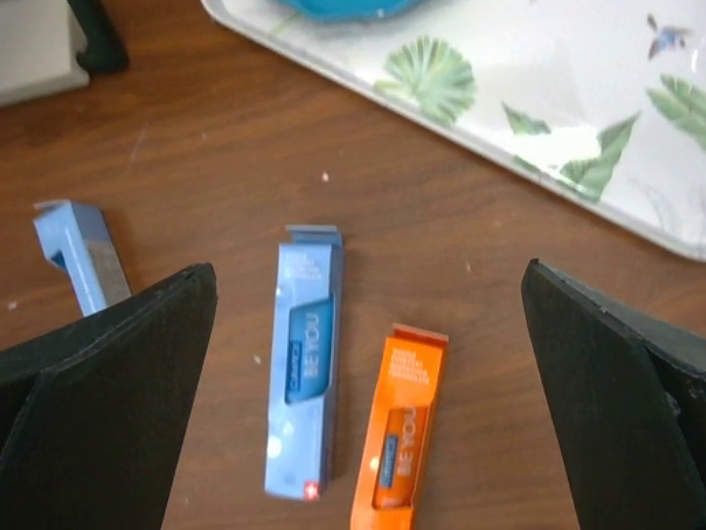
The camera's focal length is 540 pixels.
[INFO] max dimension of the light blue carton: 17 cm.
[INFO] width of the light blue carton: 4 cm.
[INFO] the light blue carton depth from viewpoint: 35 cm.
